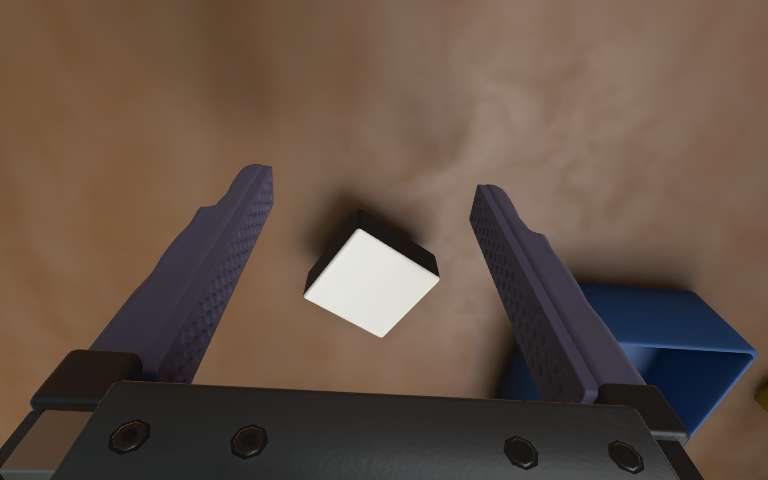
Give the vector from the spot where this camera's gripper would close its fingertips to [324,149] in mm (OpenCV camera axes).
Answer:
(-25, -25, 33)

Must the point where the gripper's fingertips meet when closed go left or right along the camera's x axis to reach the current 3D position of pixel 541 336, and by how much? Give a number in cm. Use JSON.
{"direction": "right", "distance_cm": 4.2}

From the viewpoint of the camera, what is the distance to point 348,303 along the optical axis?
8.19 inches

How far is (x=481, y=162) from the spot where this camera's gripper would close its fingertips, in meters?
0.068

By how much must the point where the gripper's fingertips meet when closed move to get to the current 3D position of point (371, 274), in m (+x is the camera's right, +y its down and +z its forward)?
(-0.002, 0.035, 0.032)

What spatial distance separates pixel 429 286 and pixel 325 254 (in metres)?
0.055

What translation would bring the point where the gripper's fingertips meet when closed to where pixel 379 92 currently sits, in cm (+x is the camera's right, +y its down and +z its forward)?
(0.2, -4.8, 1.9)

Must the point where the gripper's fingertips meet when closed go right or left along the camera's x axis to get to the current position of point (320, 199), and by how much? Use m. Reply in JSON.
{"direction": "left", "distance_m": 0.029}

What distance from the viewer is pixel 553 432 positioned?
0.197 feet

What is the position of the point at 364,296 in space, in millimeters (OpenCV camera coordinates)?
(-10, 28, 206)

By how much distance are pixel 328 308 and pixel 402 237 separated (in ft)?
0.171

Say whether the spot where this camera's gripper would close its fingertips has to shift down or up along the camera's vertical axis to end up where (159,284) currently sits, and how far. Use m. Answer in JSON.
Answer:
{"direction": "down", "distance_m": 0.029}

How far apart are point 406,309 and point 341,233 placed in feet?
0.168

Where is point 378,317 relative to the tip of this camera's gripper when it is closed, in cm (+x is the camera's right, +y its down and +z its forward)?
(0.1, 5.9, 4.6)

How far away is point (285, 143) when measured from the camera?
0.198 m

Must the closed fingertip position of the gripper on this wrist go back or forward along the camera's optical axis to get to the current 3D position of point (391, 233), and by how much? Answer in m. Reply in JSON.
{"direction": "forward", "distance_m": 0.036}

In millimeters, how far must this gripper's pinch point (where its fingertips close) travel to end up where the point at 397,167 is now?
43

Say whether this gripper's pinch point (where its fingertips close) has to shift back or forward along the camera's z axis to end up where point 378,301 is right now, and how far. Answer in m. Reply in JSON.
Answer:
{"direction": "forward", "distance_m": 0.041}

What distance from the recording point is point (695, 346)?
206mm

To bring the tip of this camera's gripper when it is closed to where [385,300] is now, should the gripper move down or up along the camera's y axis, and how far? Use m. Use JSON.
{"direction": "down", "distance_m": 0.049}
